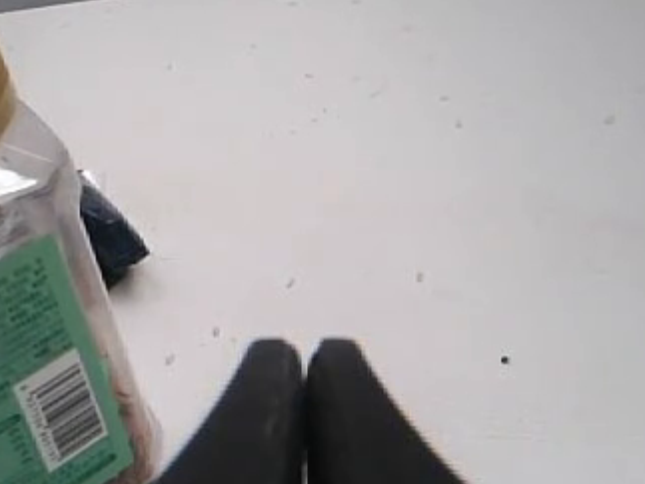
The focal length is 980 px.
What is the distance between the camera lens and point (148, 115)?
0.536 m

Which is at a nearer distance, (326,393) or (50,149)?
(326,393)

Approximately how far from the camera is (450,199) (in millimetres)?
439

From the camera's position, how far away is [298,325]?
389 millimetres

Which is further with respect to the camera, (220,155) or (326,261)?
(220,155)

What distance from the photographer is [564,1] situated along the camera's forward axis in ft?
1.877

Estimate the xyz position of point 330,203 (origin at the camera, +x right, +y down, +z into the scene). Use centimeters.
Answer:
(0.4, -1.8, 45.0)

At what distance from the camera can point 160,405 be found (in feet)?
1.185

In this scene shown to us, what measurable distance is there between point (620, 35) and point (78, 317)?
371 mm

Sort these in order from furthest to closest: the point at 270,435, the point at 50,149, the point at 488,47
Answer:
the point at 488,47 → the point at 50,149 → the point at 270,435

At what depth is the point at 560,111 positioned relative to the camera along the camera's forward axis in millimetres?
485

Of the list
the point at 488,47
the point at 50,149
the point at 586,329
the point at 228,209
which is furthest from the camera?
the point at 488,47

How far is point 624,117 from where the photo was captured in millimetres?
474

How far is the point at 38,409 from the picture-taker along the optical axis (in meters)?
0.276

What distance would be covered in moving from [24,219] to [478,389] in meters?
0.174

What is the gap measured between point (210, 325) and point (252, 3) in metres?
0.301

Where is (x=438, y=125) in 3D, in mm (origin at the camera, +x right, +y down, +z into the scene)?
(58, -58, 489)

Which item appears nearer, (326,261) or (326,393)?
(326,393)

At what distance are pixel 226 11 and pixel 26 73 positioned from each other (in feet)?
0.431

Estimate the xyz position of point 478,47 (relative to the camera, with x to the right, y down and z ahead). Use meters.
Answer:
(0.086, -0.108, 0.544)

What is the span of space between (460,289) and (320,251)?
64mm

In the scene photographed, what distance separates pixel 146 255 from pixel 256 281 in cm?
5.2

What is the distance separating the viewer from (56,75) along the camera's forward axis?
58.7 centimetres
